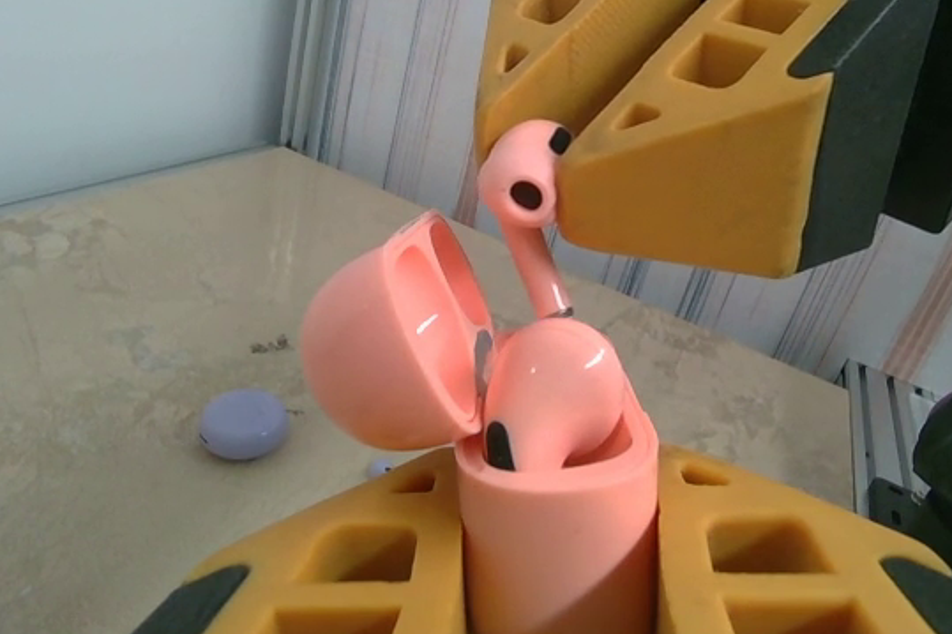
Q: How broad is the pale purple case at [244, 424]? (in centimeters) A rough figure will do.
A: approx. 5 centimeters
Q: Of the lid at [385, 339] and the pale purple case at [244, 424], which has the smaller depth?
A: the lid
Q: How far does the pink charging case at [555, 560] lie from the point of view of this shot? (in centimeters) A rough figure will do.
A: approx. 7 centimeters
